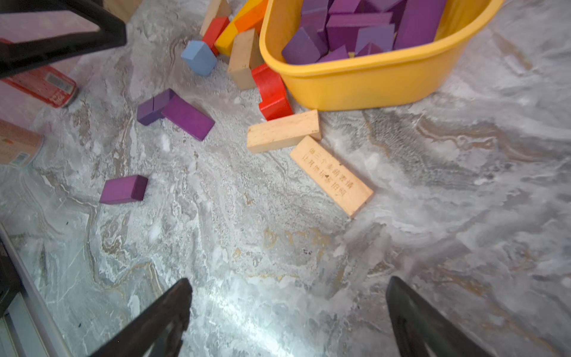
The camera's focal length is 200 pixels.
fingers closest to the purple brick seen at column 123, row 190 or the shallow yellow-orange plastic storage bin seen at column 391, row 78 - The shallow yellow-orange plastic storage bin.
TCP correction for the purple cube seen at column 306, row 47 - Right by 2 cm, up by 10 cm.
tool tip to the purple cube seen at column 306, row 47 along axis - 15 cm.
